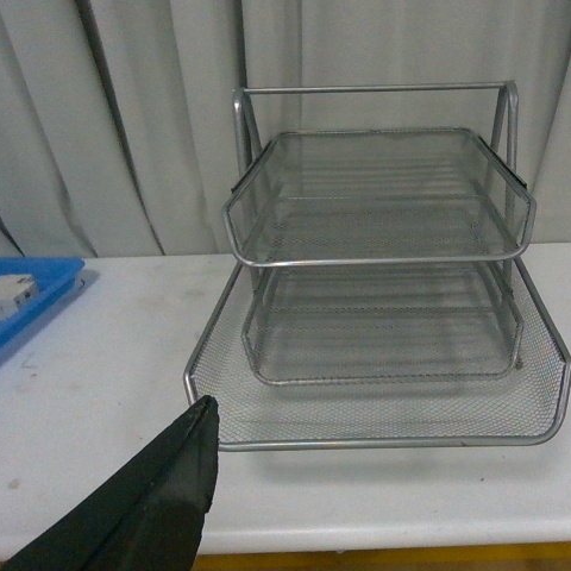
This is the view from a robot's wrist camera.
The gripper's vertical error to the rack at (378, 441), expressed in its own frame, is 17 centimeters down.
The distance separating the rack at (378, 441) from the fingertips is 22 centimeters.
